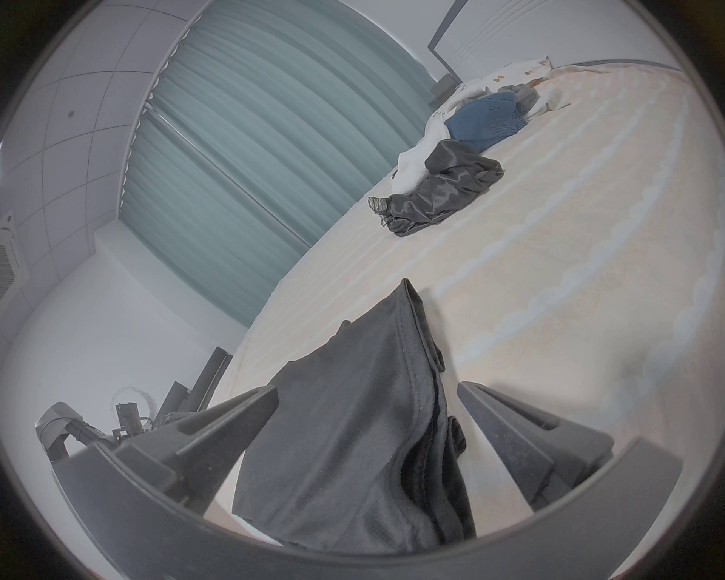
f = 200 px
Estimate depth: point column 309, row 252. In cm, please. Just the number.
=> 138
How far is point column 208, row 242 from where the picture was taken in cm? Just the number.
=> 173
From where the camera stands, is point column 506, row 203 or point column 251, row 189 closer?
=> point column 506, row 203
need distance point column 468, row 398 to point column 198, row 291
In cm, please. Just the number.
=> 301
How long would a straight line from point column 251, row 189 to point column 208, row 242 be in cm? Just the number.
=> 81
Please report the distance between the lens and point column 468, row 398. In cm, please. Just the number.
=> 8
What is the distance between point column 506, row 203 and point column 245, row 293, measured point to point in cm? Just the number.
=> 249
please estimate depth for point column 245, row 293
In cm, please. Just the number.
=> 212
